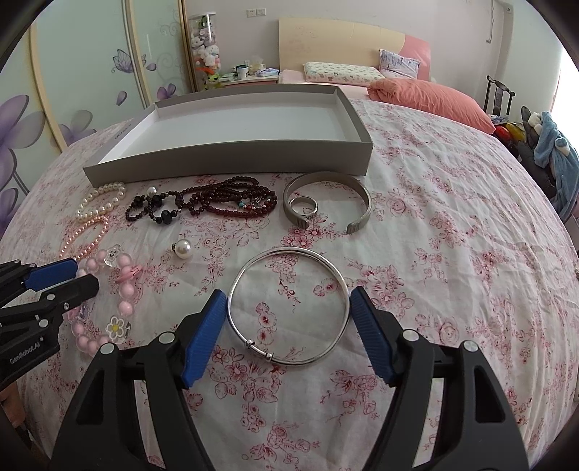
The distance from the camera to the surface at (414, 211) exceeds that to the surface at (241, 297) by 4.1 centimeters.
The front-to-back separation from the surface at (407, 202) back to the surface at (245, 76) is 139.6 centimeters.
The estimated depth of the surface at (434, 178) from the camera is 19.8 centimeters.
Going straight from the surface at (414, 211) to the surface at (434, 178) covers 7.2 centimeters.
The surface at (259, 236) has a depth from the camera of 15.4 centimeters.
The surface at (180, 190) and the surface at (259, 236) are 9.8 centimeters apart.
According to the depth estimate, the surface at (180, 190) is 18.8 centimeters from the camera.
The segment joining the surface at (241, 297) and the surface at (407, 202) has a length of 15.4 centimeters.
